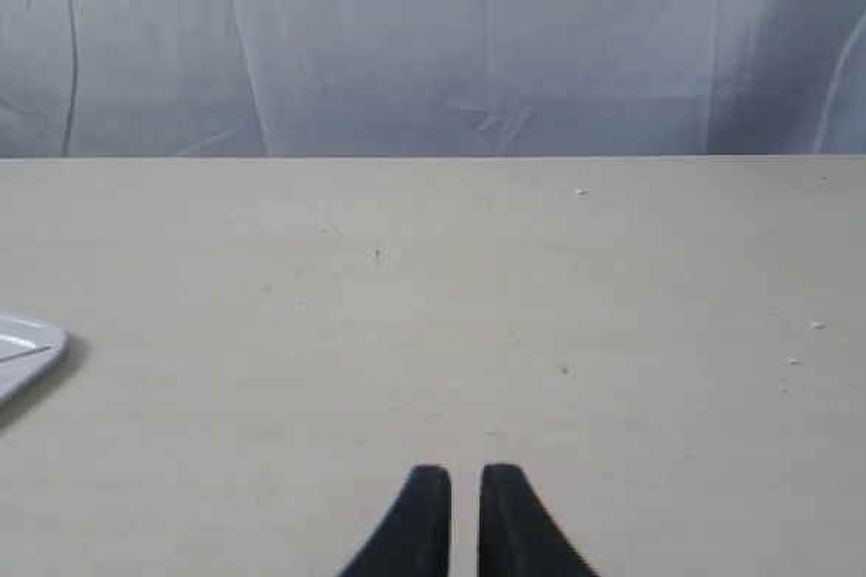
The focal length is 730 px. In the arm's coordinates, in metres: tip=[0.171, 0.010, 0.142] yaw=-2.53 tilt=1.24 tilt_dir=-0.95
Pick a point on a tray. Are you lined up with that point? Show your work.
Tray: pixel (22, 356)
Where the gripper would land if it went straight down: below the image
Offset right in the image ≈ -0.270 m
Offset up in the image ≈ 0.256 m
Image right, in the arm's axes = (cos(yaw), sin(yaw)) = (cos(-2.53), sin(-2.53)) = (-0.819, -0.574)
Image up, in the arm's axes = (-sin(yaw), cos(yaw)) = (0.574, -0.819)
Move = offset right × image right + offset up × image up = -0.270 × (-0.819, -0.574) + 0.256 × (0.574, -0.819) = (0.368, -0.055) m
Goal = tip + move = (0.171, 0.010) + (0.368, -0.055) = (0.539, -0.045) m
Length of the move = √(0.368² + (-0.055)²) = 0.372 m
Lined up (within 0.02 m)? 0.372 ≥ 0.02, so no
